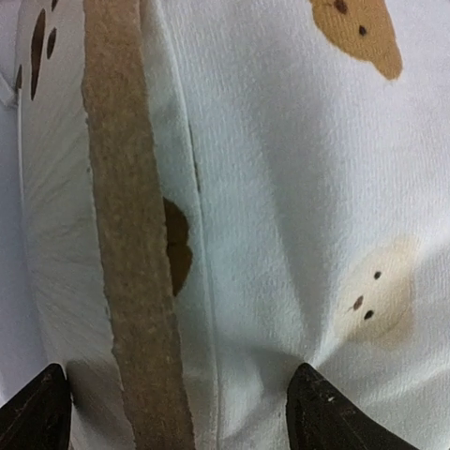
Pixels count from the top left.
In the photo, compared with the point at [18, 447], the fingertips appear higher.
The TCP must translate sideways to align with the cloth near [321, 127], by 4 centimetres right.
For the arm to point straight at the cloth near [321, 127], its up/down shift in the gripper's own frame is 7 centimetres up.
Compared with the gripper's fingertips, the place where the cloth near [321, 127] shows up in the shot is higher.
